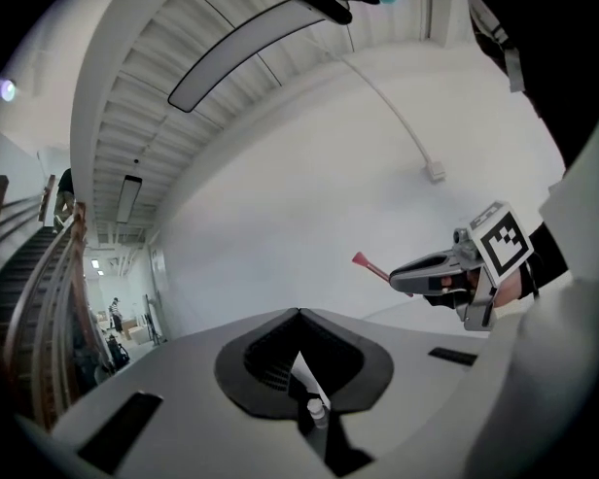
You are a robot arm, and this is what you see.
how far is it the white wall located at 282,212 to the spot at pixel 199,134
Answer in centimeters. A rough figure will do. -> About 132 centimeters
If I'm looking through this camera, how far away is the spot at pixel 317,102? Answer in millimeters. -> About 786 millimeters
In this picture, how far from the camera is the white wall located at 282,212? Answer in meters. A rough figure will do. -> About 0.89 meters
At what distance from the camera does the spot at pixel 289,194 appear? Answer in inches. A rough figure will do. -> About 34 inches
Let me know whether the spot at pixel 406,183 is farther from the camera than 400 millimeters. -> Yes
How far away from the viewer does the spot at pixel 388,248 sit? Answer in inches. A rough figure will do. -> About 25 inches
